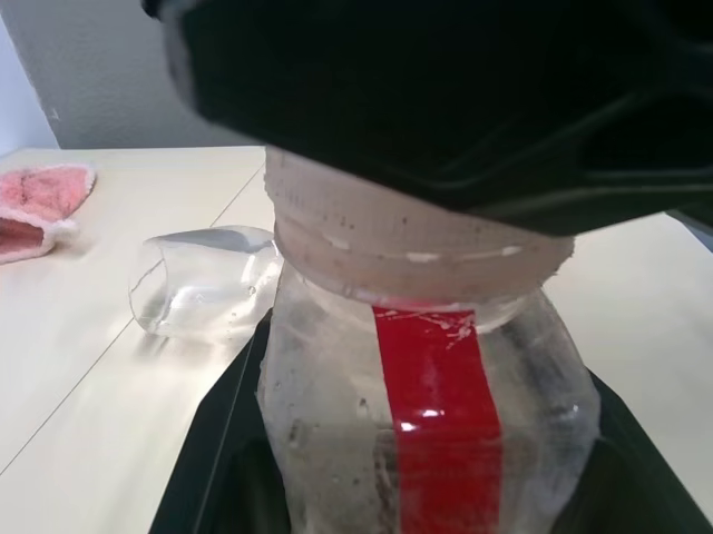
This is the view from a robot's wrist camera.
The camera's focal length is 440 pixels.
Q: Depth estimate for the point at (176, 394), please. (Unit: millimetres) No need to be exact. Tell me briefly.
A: Roughly 245 mm.
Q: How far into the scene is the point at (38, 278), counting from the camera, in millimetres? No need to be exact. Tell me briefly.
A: Estimated at 354 mm.
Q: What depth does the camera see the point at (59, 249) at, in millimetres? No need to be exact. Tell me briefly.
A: Approximately 395 mm.
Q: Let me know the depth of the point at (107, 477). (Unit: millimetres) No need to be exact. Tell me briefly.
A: Depth: 203 mm.
